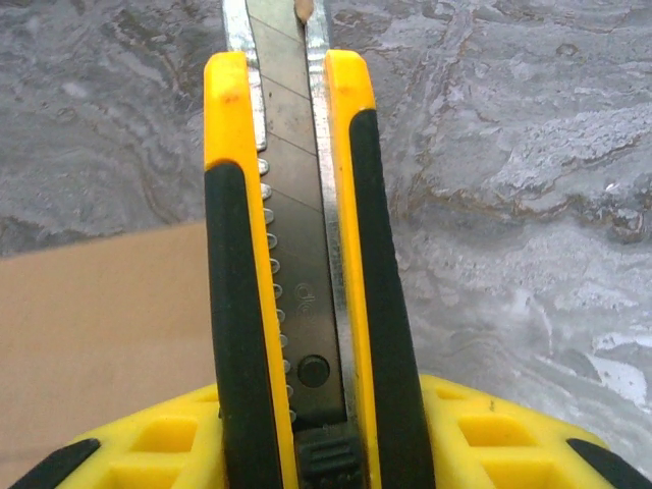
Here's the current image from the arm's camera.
- Length of the straight line joining point 537,302 and the black-and-yellow utility knife at 295,255 (centimetres)?
- 23.3 cm.
- Length of the straight line joining point 609,198 and point 387,235 (centimetres)?
- 26.9 cm.
- Length of the straight line joining point 105,140 and point 300,465 (centimetres)?
- 37.8 cm.
- Length of the straight line joining point 279,212 and point 256,214 (centimetres)?
- 1.3 cm.
- Quick one: depth of the black-and-yellow utility knife at 295,255 (centimetres)?
- 7.8 cm.
- How far from the camera would you say point 105,140 is (centimetres)?
- 36.1 cm.
- Which sits in front relative to the camera, point 537,302 or point 387,235?
- Point 387,235.
